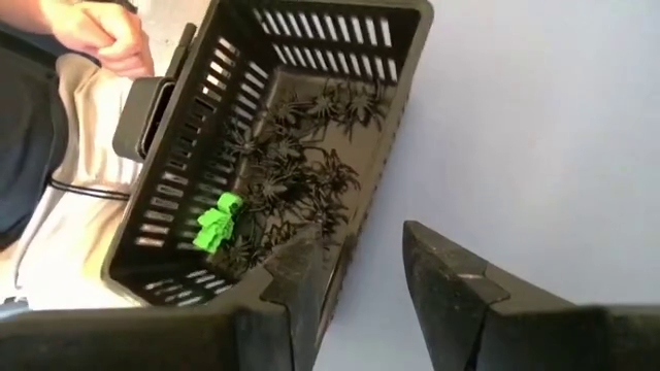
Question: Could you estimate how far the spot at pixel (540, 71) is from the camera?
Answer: 6.0 inches.

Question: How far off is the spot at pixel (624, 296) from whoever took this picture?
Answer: 4.9 inches.

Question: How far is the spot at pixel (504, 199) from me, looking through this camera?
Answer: 5.8 inches.

